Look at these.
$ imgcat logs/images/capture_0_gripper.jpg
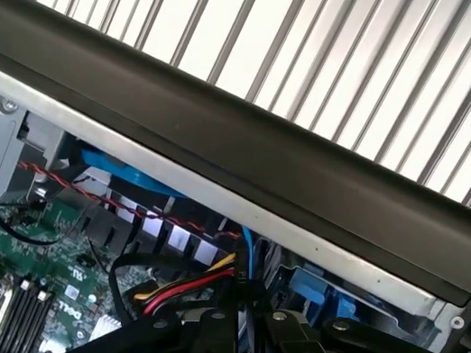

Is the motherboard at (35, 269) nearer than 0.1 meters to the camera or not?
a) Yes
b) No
b

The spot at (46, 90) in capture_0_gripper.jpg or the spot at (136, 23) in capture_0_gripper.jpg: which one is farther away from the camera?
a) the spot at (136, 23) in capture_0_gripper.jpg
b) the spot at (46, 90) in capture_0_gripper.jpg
a

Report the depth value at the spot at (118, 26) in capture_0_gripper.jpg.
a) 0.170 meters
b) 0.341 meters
b

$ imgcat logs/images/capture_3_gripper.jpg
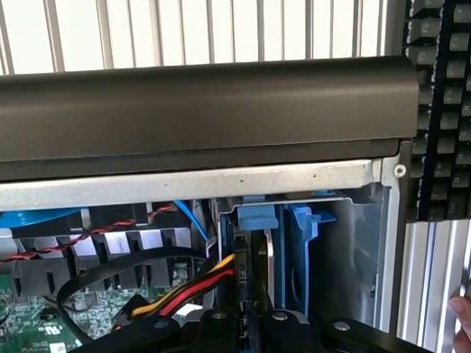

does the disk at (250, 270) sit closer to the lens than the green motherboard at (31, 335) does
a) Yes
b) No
a

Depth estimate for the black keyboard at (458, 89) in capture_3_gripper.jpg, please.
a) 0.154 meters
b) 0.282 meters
b

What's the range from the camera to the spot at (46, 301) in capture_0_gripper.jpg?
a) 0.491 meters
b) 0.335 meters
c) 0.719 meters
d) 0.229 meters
b

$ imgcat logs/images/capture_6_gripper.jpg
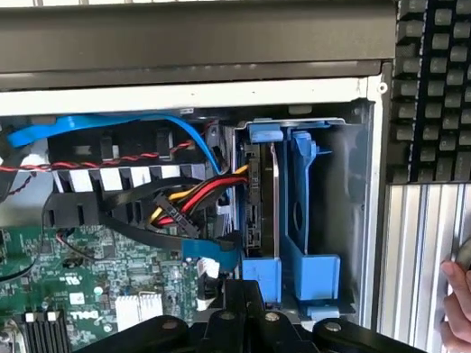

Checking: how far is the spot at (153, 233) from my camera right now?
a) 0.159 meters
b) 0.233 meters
a

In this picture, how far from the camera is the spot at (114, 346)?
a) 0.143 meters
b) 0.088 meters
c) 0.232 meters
b

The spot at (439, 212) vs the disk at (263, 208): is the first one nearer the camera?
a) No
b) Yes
a

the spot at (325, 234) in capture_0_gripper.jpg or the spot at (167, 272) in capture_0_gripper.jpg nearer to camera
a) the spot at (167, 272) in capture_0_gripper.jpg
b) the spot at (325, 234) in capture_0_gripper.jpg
b

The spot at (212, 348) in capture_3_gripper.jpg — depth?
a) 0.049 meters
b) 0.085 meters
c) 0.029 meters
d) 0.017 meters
b

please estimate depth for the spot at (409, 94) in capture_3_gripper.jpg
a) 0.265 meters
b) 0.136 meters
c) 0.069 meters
b

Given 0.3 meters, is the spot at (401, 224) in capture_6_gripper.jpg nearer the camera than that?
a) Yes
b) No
b

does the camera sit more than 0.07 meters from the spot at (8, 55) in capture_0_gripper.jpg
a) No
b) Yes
b

